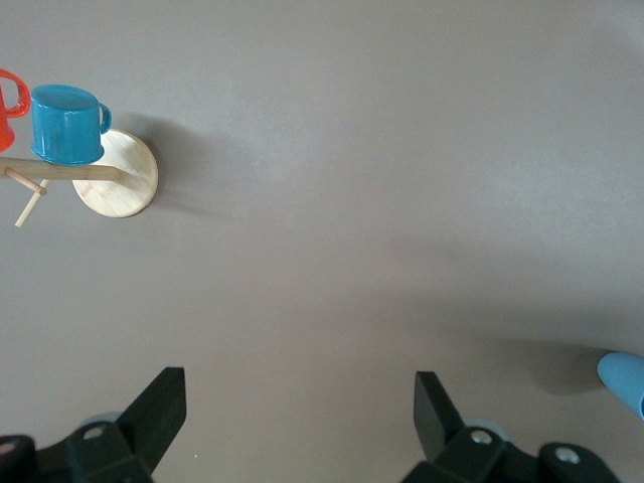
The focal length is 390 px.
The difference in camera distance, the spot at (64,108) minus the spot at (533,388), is -19.1 centimetres.
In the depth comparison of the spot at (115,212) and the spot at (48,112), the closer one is the spot at (48,112).
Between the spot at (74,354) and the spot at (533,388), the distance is 75.0 centimetres.
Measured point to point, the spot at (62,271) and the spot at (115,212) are 13.8 centimetres apart.
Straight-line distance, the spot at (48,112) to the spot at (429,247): 51.0 centimetres.
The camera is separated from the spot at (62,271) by 62.0 centimetres.
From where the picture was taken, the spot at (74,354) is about 64.0 centimetres away.
